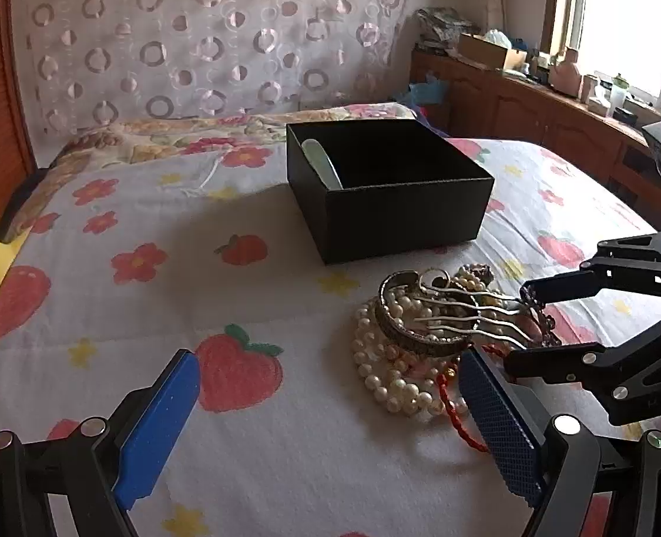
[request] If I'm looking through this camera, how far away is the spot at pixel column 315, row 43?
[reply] 1.815 m
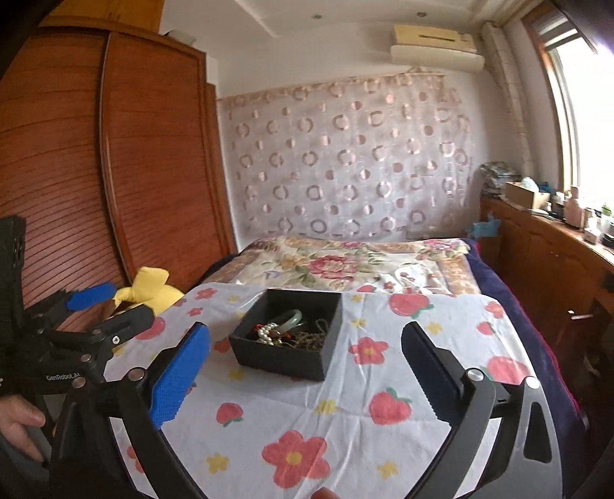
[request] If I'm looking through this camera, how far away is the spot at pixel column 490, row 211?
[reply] 1.536 m
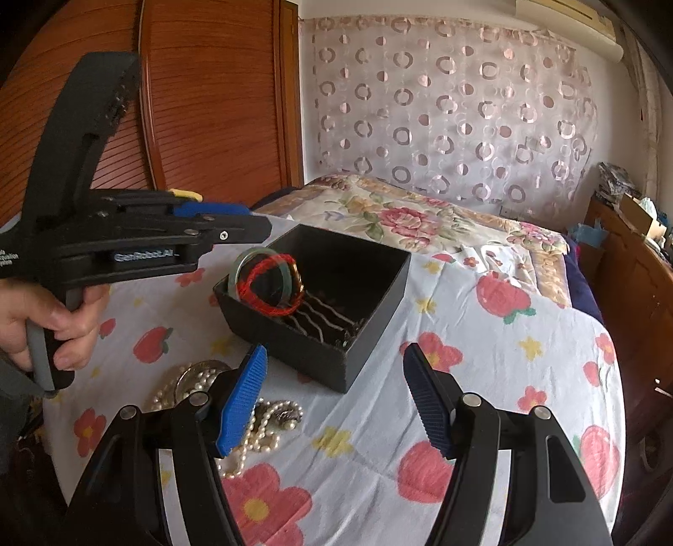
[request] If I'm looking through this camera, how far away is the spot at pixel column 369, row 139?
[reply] 1.848 m
